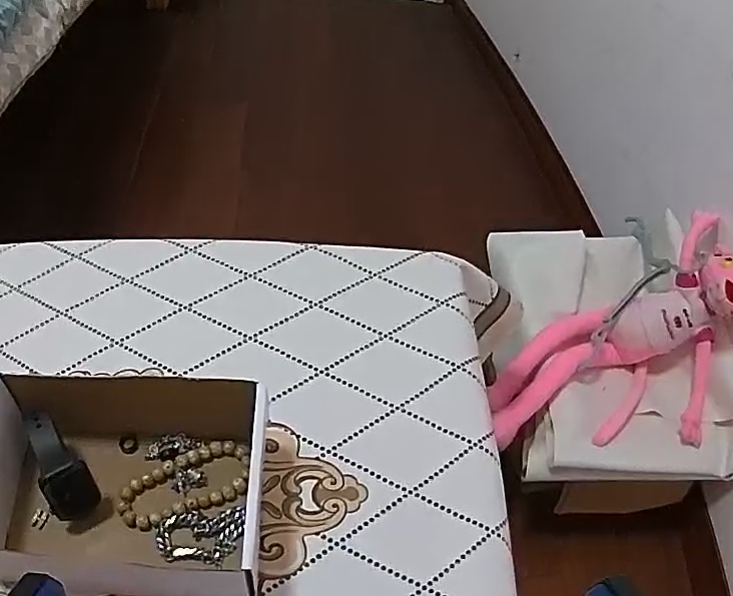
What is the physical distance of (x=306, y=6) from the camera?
2.075 metres

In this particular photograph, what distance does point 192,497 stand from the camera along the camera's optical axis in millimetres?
375

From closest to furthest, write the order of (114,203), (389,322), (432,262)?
(389,322) → (432,262) → (114,203)

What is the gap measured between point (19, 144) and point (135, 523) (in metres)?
1.361

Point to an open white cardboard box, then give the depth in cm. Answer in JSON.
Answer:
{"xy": [99, 575], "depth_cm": 29.2}

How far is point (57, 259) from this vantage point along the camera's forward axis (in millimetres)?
509

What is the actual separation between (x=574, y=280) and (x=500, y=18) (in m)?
1.191

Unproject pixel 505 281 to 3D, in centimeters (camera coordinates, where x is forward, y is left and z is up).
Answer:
(93.3, -21.2, 2.8)

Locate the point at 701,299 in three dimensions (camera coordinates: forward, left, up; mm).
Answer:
(765, -461, 15)

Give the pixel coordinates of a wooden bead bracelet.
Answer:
(184, 490)

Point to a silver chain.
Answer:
(204, 537)

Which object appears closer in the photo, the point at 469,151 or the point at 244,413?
the point at 244,413

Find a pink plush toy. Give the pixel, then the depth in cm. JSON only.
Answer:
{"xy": [650, 335], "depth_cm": 80.0}

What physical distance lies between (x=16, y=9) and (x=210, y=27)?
1.168 metres

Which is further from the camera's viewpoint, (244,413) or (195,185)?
(195,185)

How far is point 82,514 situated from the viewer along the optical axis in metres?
0.355

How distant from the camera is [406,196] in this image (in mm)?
1351

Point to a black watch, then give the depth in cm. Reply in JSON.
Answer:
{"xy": [64, 470], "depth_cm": 32.9}

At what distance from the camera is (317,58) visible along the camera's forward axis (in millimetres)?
1769

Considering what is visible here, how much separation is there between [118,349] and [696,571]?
0.874 meters

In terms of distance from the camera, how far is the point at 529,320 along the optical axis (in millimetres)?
851

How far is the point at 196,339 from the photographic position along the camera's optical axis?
1.527ft
